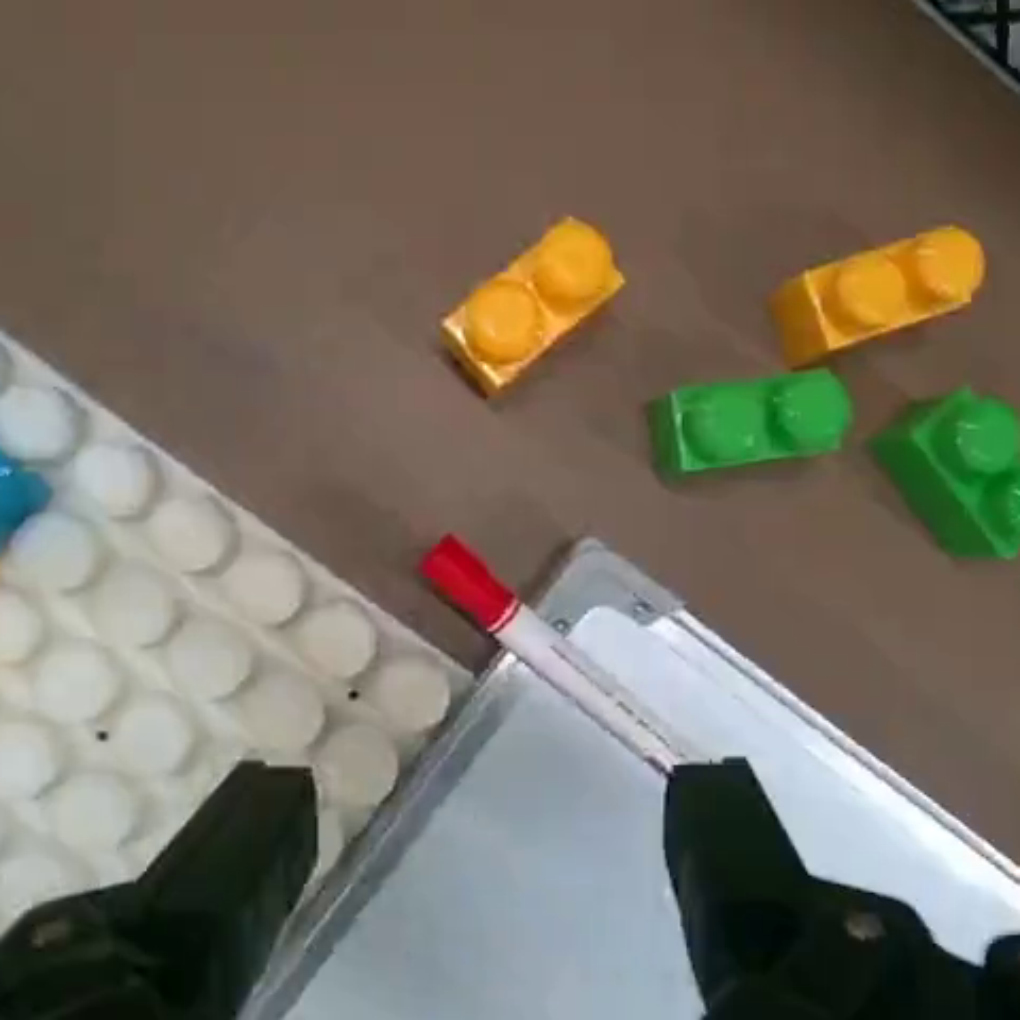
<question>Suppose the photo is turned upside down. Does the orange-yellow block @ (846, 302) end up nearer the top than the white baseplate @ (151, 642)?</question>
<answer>No</answer>
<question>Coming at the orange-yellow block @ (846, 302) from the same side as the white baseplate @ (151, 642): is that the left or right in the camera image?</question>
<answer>Left</answer>
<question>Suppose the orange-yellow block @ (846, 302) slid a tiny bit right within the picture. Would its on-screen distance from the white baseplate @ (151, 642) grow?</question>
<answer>Yes</answer>
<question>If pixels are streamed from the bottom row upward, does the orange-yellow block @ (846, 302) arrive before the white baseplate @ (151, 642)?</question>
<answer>No</answer>
